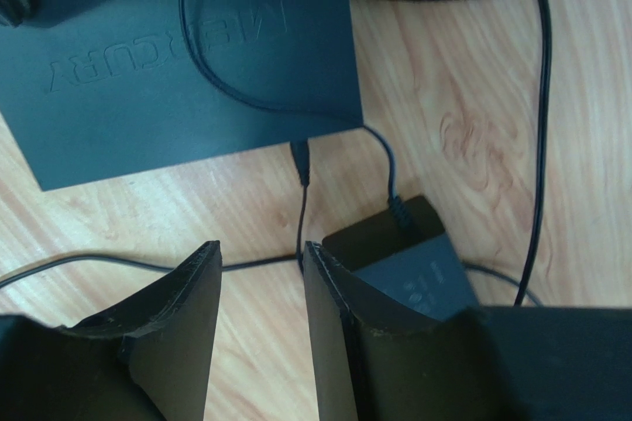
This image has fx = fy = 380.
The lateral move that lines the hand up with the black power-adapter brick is 6.7 centimetres right.
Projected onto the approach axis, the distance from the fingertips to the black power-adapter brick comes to 0.7 centimetres.
